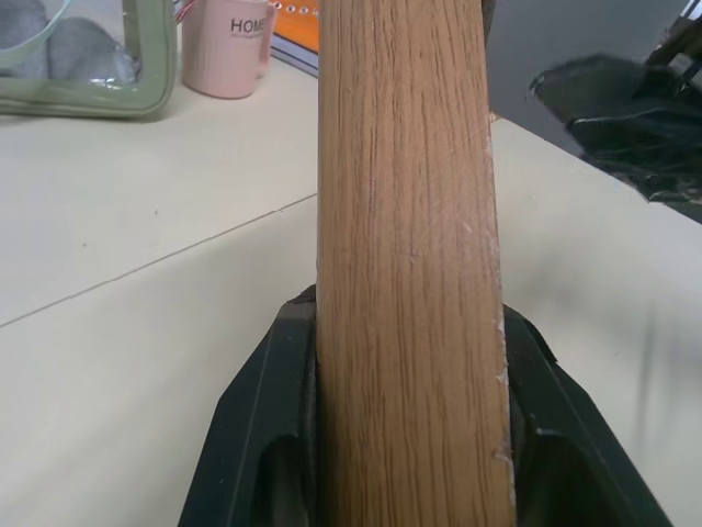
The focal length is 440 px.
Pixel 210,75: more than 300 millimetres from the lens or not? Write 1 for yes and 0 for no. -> 1
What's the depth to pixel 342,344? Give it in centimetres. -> Looks like 6.7 centimetres.
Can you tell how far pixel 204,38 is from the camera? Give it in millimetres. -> It's about 403 millimetres away.
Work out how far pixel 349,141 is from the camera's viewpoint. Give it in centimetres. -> Close to 7.4 centimetres.
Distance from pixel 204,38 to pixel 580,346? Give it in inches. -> Just about 16.5 inches.
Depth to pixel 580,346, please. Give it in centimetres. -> Somewhere near 31.2 centimetres.
